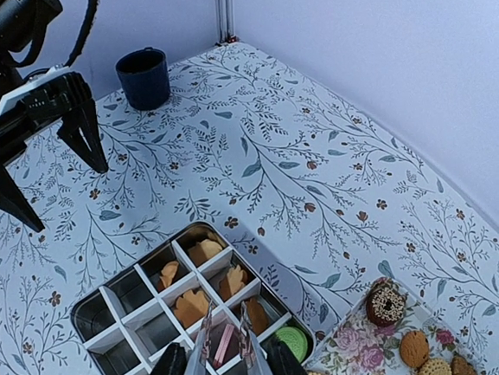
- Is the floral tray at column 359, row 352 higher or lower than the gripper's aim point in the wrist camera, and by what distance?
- Nudge it 17 centimeters down.
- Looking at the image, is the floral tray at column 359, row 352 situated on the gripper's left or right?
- Should be right.
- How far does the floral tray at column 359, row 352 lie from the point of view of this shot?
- It's 27 centimeters away.
